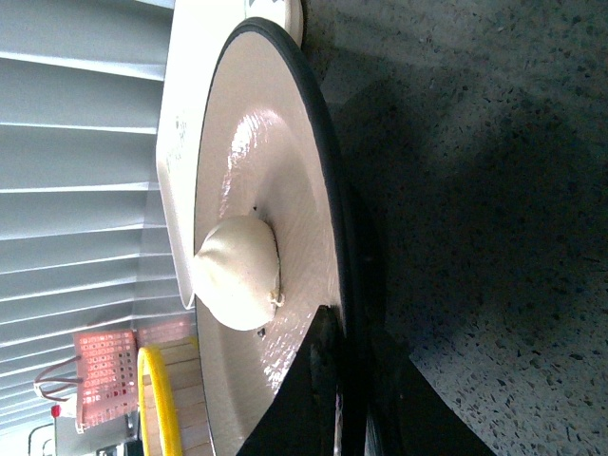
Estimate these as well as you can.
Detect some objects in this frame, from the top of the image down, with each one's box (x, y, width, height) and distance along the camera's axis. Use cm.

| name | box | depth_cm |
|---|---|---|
| white tray | [156, 0, 146, 308] | 35.5 |
| white garlic bulb | [192, 216, 90, 115] | 17.4 |
| pink plastic basket | [74, 331, 64, 99] | 114.5 |
| wooden crate | [138, 337, 75, 119] | 31.6 |

